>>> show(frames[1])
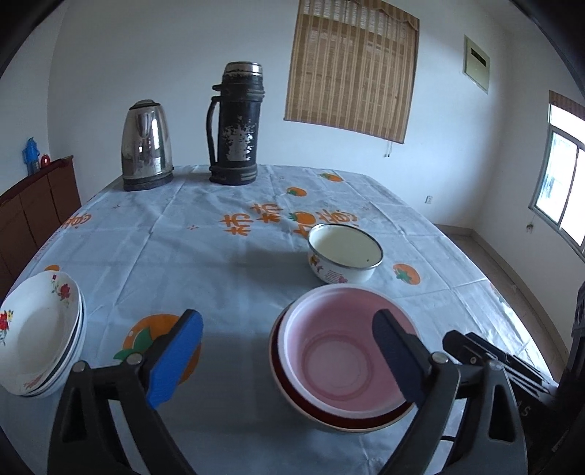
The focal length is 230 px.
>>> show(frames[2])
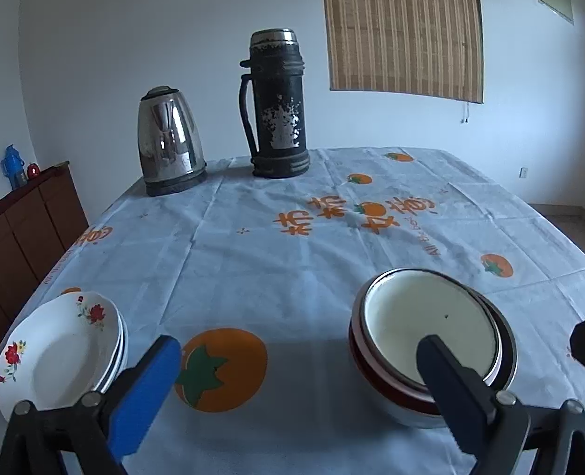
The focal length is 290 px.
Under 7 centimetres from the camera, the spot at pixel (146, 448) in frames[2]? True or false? false
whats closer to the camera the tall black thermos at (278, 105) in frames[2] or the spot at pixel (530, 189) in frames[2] the tall black thermos at (278, 105) in frames[2]
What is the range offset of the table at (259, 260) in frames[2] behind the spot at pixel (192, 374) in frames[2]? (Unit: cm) 14 centimetres
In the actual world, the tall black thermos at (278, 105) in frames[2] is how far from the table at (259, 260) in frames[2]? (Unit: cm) 35 centimetres
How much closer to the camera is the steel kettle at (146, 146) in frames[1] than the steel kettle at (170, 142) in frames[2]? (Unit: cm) 12 centimetres
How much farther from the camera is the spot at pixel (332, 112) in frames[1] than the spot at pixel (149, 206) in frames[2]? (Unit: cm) 107 centimetres
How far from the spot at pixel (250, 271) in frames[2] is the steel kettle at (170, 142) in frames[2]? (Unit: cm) 41 centimetres
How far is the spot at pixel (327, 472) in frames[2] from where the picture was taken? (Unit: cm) 15 centimetres
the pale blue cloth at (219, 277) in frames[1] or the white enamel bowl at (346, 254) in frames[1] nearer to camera the pale blue cloth
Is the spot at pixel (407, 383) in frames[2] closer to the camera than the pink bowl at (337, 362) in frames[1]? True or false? true
